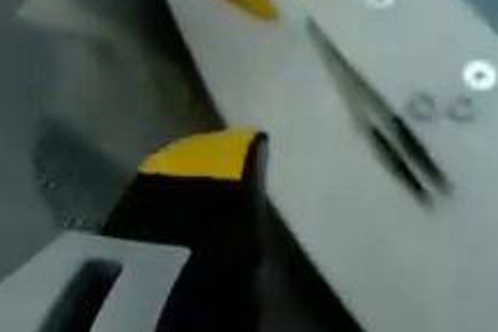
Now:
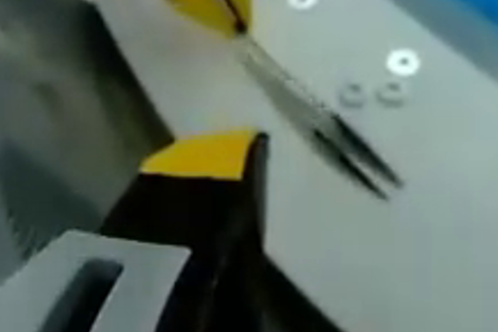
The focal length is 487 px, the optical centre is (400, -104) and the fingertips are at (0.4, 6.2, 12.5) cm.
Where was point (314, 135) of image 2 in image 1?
[373, 136]
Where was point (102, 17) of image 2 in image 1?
[167, 4]
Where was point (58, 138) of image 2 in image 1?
[115, 126]
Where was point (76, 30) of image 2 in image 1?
[138, 17]
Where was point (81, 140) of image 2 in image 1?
[139, 130]
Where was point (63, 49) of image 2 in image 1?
[123, 36]
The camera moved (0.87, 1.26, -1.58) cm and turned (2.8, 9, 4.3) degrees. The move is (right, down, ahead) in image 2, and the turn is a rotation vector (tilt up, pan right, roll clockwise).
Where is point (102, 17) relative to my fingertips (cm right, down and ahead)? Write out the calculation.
In image 1: (167, 4)
Lens distortion: too large to triangulate
Depth by eye: about 26.3 cm
Right of the camera: about -19.1 cm
Down from the camera: about 7.7 cm
From the fingertips = (right, down, depth) - fingertips = (-19.1, 7.7, 26.3) - (0.4, 6.2, 12.5) = (-19.5, 1.5, 13.8) cm
If I closed now, would that point be between the fingertips? no
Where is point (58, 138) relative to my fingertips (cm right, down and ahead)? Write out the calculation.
In image 1: (115, 126)
Lens distortion: too large to triangulate
Depth by eye: about 17.3 cm
Right of the camera: about -16.7 cm
Down from the camera: about 11.9 cm
From the fingertips = (right, down, depth) - fingertips = (-16.7, 11.9, 17.3) - (0.4, 6.2, 12.5) = (-17.1, 5.7, 4.8) cm
If I closed now, would that point be between the fingertips? no
